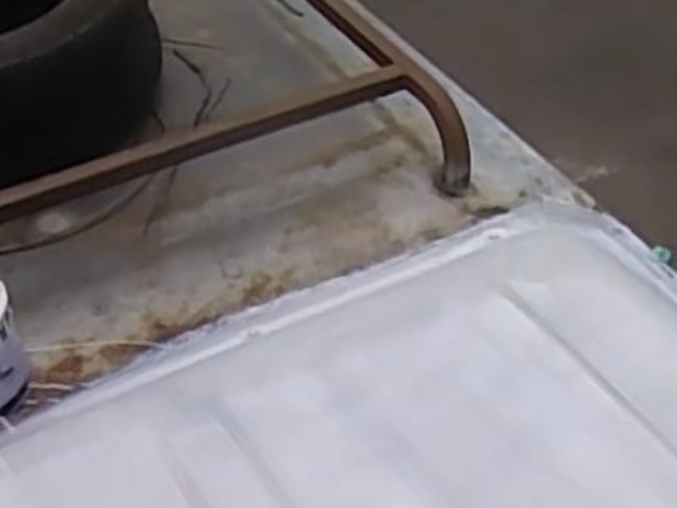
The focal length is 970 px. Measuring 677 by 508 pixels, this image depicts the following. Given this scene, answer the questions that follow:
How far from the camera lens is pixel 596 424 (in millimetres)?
669

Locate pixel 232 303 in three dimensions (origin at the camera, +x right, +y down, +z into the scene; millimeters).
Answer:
(-89, 42, 817)

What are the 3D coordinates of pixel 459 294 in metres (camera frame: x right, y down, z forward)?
(0.092, 0.031, 0.766)

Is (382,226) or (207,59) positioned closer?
(382,226)

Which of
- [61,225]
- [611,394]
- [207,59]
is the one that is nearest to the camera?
[611,394]

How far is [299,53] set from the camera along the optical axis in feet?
3.663

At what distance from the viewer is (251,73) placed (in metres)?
1.064

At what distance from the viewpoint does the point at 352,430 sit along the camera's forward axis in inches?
25.36

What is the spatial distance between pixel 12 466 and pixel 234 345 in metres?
0.193

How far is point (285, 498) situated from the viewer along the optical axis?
604 millimetres

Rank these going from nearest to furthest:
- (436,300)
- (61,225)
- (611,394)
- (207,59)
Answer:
1. (611,394)
2. (436,300)
3. (61,225)
4. (207,59)

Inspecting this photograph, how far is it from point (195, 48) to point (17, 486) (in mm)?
591

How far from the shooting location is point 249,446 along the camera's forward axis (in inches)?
24.81

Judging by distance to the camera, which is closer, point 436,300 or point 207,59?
point 436,300

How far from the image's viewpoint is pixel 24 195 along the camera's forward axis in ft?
2.567

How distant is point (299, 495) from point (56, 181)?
1.158 ft

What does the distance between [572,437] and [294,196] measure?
1.225 ft

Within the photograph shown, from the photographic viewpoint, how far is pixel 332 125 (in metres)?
0.994

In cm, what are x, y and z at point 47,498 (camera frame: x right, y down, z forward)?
(-18.7, 15.7, 61.4)

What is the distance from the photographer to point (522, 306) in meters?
0.752

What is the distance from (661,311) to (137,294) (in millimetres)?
421

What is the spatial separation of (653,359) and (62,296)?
0.466 meters
